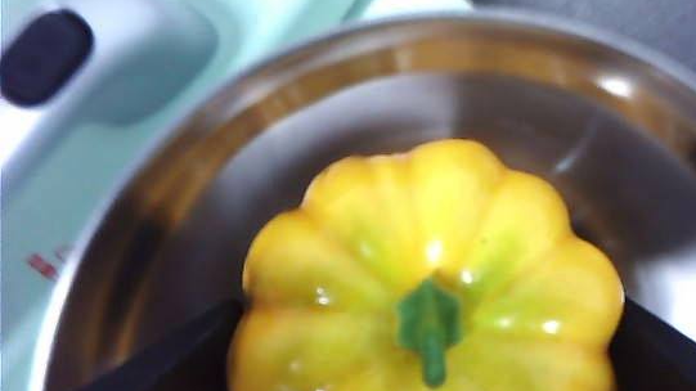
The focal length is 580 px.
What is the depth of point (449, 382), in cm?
8.9
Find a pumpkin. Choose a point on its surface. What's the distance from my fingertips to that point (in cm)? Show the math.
Where the fingertips would meet: at (426, 316), depth ≈ 12.3 cm
Pumpkin: at (431, 314), depth ≈ 8.7 cm
Forward = object depth - fingertip depth = 8.7 - 12.3 = -3.6 cm
Right of the fingertips ≈ 0.0 cm
Down from the fingertips ≈ -0.9 cm
Straight-line distance = √(forward² + right² + down²) = √((-3.6)² + 0.0² + (-0.9)²) = 3.7 cm
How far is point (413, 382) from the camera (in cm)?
8.9
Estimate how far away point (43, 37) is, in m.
0.124
